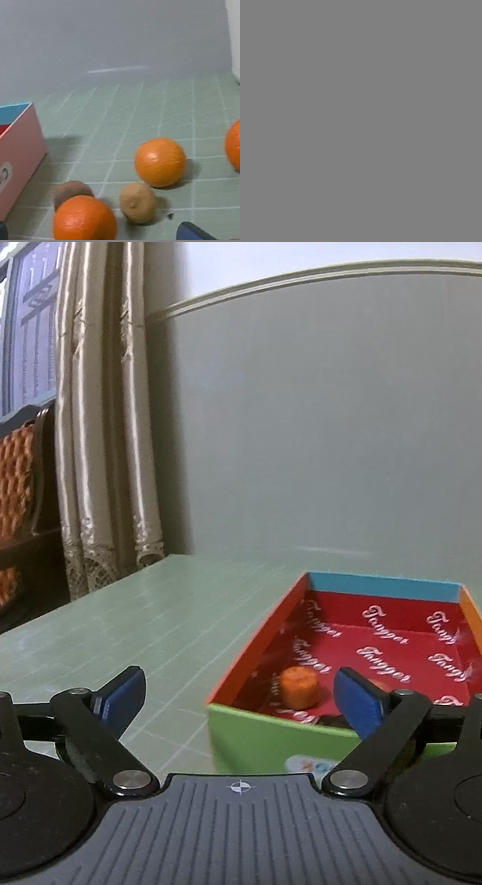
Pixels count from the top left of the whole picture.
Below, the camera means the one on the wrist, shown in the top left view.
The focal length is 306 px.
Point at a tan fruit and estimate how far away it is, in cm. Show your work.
Position in the image: (137, 203)
Edges: (136, 224), (140, 182)
Span in pixels = √((140 − 136)² + (224 − 182)²) = 42 px
Real span ≈ 2.8 cm
Depth = focal length × real span / span in pixels = 306 × 2.8 / 42 = 20.4 cm
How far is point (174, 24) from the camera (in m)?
0.440
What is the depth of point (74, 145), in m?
0.329
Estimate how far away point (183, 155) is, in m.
0.222
